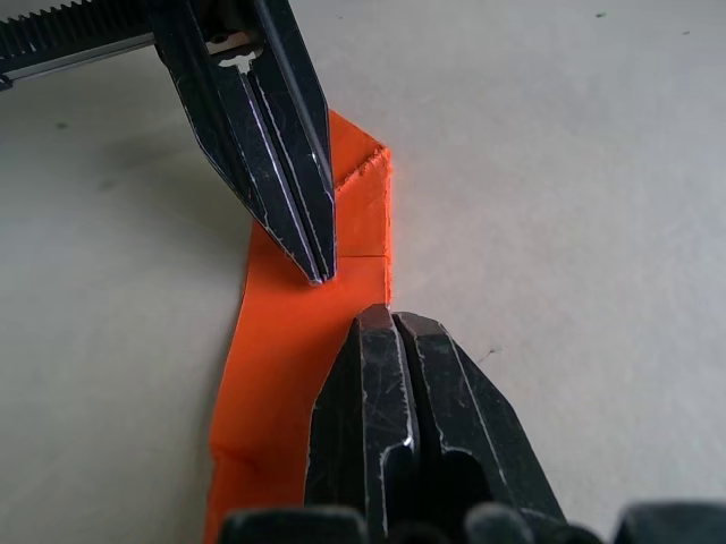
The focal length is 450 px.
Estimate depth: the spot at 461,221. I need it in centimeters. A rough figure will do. approx. 12 centimeters
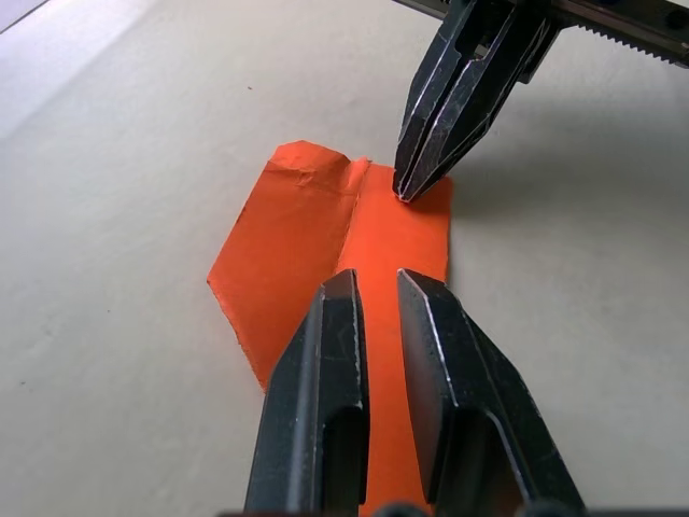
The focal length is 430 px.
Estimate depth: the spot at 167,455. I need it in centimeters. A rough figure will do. approx. 11 centimeters
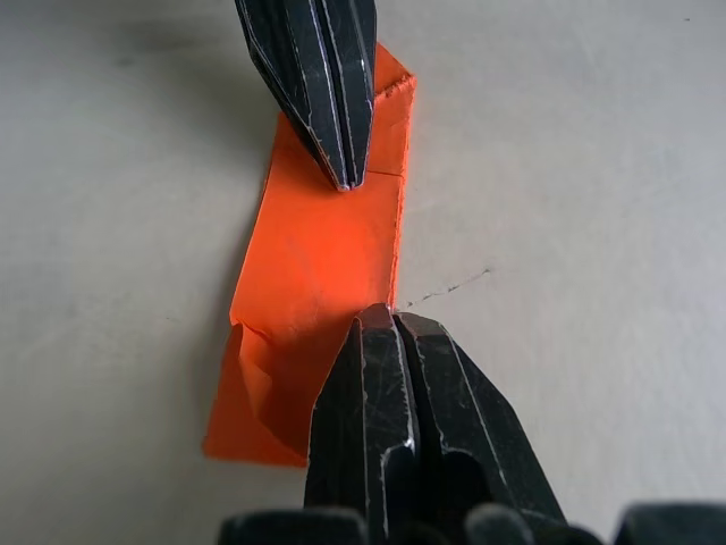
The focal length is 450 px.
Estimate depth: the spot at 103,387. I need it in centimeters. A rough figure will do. approx. 10 centimeters
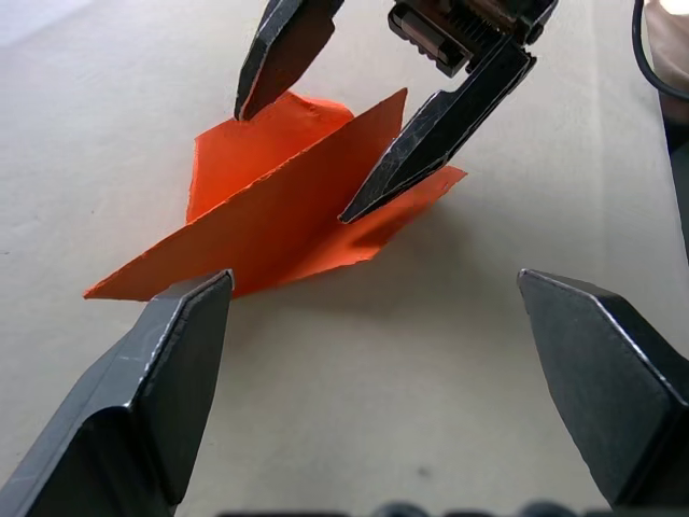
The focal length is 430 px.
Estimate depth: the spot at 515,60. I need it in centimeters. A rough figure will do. approx. 13 centimeters
